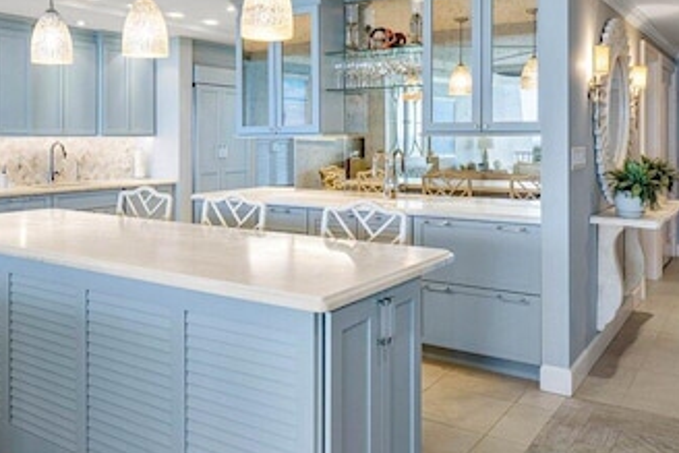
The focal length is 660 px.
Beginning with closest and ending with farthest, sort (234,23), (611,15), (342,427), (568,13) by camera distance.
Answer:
(342,427) < (568,13) < (611,15) < (234,23)

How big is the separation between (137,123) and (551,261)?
4928mm

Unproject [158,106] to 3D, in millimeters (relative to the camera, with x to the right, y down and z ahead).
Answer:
(-2080, -1378, 7327)

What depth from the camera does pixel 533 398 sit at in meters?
3.80

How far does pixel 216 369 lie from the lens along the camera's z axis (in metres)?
2.17

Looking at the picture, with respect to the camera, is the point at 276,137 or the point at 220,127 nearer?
the point at 276,137

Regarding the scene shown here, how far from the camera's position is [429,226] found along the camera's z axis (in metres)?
4.16

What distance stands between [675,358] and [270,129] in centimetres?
318

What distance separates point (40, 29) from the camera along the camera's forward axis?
316 cm

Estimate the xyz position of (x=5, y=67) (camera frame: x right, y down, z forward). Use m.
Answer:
(-3.10, -1.47, 5.78)

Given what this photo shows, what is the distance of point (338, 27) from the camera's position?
5.03 meters

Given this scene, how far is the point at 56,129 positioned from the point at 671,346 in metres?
5.52

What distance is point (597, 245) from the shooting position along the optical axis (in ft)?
14.3

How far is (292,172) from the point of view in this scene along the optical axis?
553 cm

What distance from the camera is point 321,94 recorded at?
4908 mm

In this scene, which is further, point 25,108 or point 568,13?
point 25,108

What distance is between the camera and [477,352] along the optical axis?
416 cm

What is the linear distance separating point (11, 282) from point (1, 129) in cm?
369

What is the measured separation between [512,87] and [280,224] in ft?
6.00

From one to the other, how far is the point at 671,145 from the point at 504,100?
4.56 m

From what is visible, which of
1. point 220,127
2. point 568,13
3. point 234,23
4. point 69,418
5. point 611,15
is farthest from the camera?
point 220,127

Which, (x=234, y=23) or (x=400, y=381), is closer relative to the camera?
(x=400, y=381)

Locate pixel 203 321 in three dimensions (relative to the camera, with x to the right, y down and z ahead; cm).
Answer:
(-45, 30, 218)
